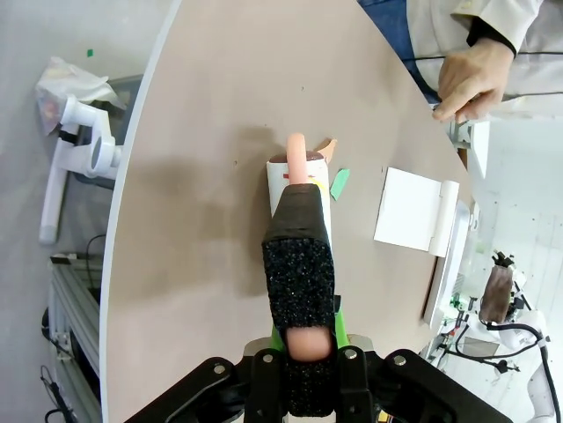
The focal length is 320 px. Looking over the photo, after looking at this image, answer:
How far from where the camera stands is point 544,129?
2513 mm

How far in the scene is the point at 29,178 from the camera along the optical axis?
0.72 metres

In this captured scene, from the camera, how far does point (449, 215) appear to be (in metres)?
0.41

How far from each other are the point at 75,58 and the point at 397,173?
955mm

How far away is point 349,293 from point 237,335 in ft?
0.61

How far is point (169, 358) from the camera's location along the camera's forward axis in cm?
20.6

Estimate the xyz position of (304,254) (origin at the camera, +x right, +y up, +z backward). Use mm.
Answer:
(7, -11, -92)

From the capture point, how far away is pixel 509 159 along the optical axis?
3.01 metres

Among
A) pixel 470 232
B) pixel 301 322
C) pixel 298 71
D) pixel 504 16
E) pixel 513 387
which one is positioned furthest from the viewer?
pixel 513 387

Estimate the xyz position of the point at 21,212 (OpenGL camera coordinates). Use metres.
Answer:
(-0.756, 0.010, -0.711)

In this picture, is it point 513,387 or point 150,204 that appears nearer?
point 150,204

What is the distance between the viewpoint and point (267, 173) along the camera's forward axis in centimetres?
24.9

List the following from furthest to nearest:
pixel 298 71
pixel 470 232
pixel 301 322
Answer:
pixel 470 232, pixel 298 71, pixel 301 322

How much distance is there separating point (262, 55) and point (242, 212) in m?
0.12

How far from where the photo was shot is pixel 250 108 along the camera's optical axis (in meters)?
0.23

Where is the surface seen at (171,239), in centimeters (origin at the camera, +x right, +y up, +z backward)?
(-7.1, -1.5, -19.6)

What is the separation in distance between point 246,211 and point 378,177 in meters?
0.23

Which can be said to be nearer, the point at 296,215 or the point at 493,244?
the point at 296,215

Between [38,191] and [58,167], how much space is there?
0.314 ft

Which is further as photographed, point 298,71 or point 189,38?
point 298,71

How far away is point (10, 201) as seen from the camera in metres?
0.68

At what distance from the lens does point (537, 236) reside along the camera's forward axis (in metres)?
2.77

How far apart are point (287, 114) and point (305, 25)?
88 mm
